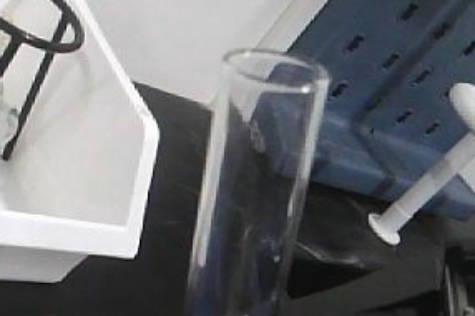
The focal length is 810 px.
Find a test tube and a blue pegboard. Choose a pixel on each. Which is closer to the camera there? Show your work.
Test tube: at (271, 95), depth ~ 12.3 cm
Blue pegboard: at (411, 27), depth ~ 86.9 cm
Depths: 12.3 < 86.9
Closer to the camera: test tube
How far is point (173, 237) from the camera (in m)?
0.623
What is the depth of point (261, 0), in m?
0.787
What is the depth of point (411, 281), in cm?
18.8
